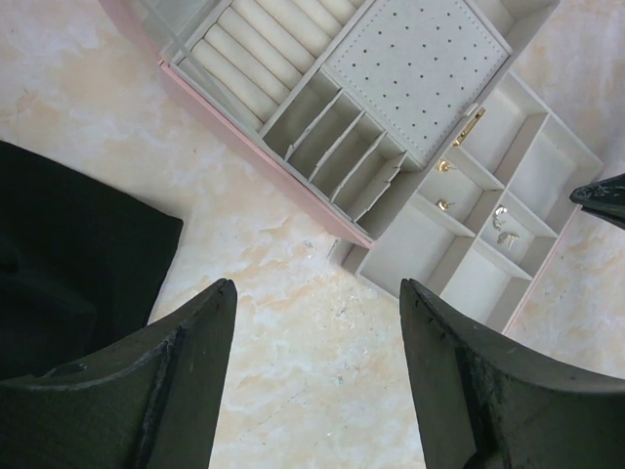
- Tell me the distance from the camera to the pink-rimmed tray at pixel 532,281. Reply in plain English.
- Relative to the camera, the pink-rimmed tray at pixel 532,281 sits at a depth of 40.3 cm.
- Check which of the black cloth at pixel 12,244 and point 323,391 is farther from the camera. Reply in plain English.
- Seen from the camera, of the black cloth at pixel 12,244 and point 323,391 the further one is point 323,391.
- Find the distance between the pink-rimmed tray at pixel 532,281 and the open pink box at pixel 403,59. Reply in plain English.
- From the pink-rimmed tray at pixel 532,281 to the open pink box at pixel 403,59 it is 25.0 cm.
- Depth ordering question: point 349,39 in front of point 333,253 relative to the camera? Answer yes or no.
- Yes
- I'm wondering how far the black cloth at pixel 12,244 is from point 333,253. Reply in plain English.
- The vector from point 333,253 to the black cloth at pixel 12,244 has a length of 22.6 cm.
